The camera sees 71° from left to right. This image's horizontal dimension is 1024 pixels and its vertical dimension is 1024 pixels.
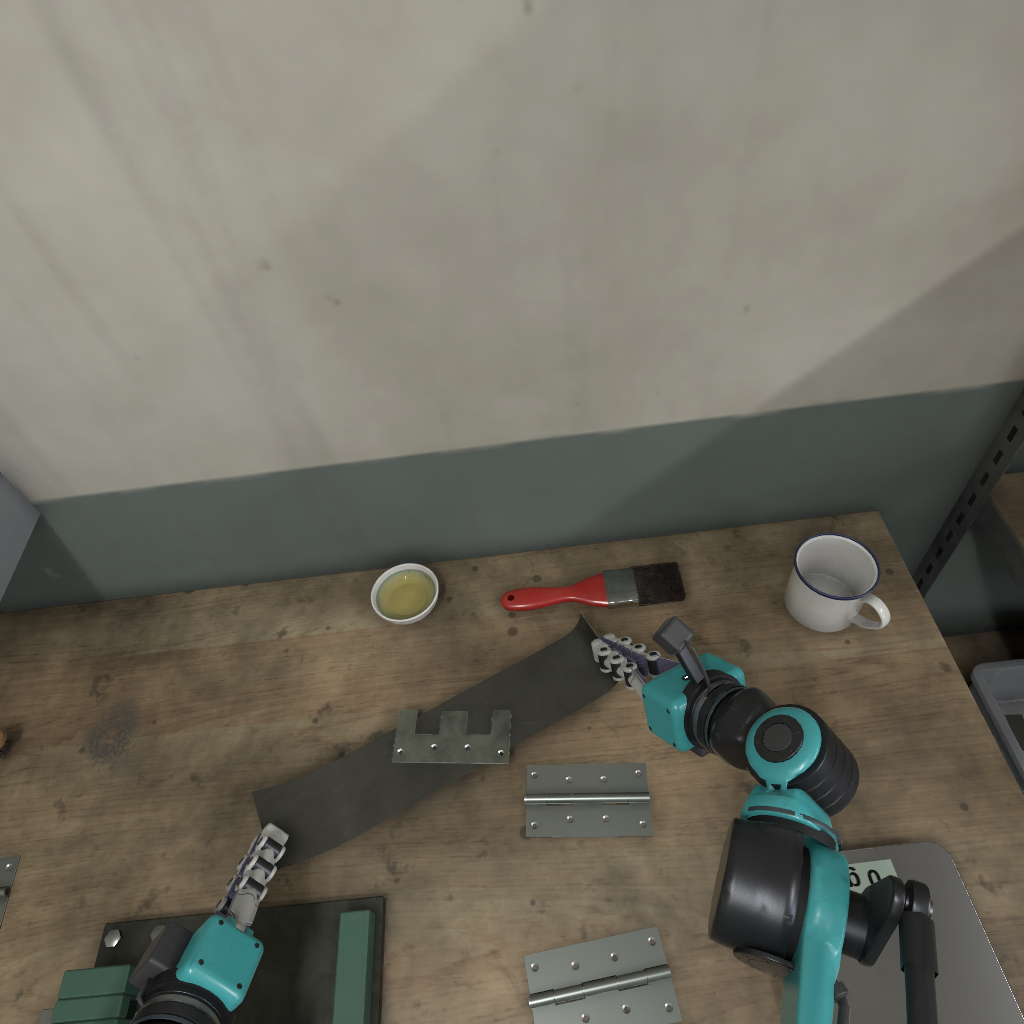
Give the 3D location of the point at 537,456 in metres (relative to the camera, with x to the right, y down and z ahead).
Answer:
(0.029, -0.062, 0.801)

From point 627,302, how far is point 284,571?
1.846ft

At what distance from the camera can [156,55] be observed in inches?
18.80

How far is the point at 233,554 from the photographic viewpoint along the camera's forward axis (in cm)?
90.1

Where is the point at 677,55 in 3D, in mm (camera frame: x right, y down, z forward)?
(116, -319, 499)

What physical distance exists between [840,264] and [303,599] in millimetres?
715

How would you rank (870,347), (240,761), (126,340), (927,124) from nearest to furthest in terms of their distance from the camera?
(927,124) → (126,340) → (870,347) → (240,761)

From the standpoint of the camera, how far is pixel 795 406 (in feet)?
2.521

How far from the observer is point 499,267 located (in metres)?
0.616

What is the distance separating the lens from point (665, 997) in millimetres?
618

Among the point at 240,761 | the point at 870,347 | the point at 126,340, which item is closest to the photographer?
the point at 126,340

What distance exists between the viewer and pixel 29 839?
2.507 ft

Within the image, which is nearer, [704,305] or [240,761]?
[704,305]

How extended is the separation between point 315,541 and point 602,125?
578 millimetres

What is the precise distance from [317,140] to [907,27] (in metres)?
0.423

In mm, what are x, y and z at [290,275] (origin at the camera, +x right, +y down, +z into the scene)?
(-189, -202, 609)

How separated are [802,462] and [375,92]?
1.972ft

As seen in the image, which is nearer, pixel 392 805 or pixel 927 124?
pixel 927 124

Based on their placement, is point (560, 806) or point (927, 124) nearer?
point (927, 124)

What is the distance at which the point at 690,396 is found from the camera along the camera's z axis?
2.451ft

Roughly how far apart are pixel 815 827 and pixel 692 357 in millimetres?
430

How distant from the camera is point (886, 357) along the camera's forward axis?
0.724 meters

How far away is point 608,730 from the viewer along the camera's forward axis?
77.3 centimetres
